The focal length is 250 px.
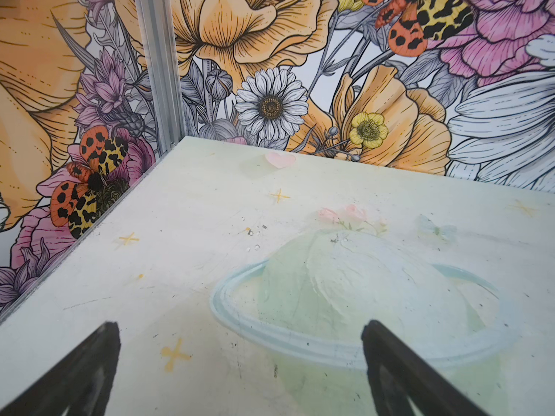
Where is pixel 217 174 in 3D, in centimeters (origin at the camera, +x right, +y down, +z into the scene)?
(-9.2, -4.8, 36.4)

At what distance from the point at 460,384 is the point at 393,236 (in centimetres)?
13.8

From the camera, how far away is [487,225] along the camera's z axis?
0.343 meters

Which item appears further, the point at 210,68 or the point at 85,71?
the point at 210,68

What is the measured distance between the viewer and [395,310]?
0.239m

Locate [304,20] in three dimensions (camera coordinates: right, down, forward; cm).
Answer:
(3.7, -25.8, 36.2)

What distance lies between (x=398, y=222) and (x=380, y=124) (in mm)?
173

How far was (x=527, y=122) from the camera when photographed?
39.5 centimetres

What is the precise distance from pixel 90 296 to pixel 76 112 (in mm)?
208

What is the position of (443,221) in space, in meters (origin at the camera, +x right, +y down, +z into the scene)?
(0.201, 0.014, 0.339)

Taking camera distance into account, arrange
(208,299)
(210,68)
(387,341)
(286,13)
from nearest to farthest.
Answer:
(387,341) < (208,299) < (286,13) < (210,68)

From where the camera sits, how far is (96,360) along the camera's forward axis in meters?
0.075

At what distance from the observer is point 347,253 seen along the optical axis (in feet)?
0.921

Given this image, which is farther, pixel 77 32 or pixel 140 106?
pixel 140 106

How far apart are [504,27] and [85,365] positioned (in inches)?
19.70

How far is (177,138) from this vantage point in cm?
46.1

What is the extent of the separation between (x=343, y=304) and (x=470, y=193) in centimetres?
28.1

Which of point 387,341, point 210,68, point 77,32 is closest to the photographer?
point 387,341

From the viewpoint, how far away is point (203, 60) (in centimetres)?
40.8

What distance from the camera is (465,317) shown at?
0.245m

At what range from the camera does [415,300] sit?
9.80 inches

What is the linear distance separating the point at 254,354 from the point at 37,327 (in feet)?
0.580

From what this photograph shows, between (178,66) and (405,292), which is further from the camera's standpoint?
(178,66)
